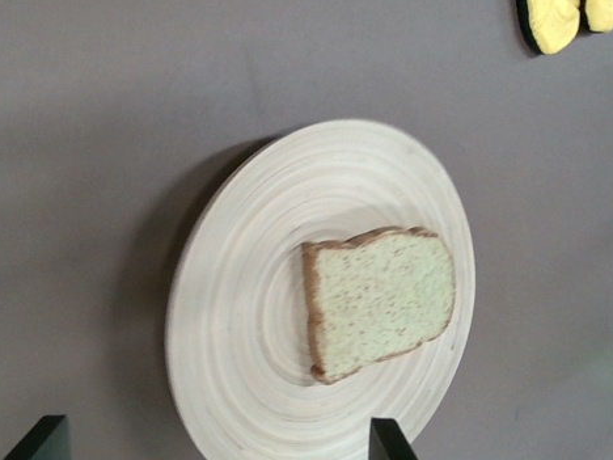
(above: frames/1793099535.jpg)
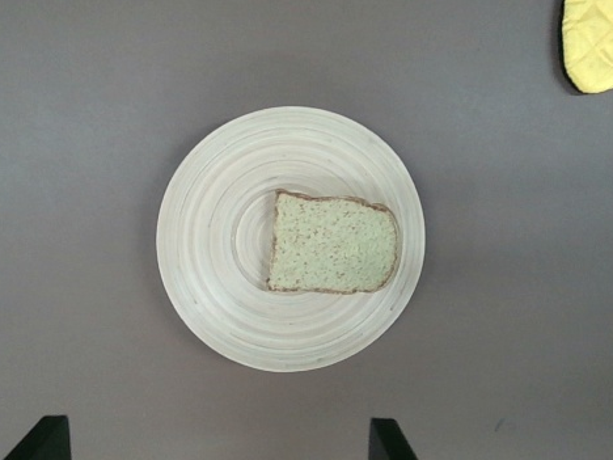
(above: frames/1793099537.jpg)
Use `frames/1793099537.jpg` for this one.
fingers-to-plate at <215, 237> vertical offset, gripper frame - up 5 cm
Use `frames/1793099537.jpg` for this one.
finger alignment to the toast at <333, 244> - right 10 cm and up 4 cm
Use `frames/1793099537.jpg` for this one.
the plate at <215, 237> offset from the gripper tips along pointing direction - 43 cm
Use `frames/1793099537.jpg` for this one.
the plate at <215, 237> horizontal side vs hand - left
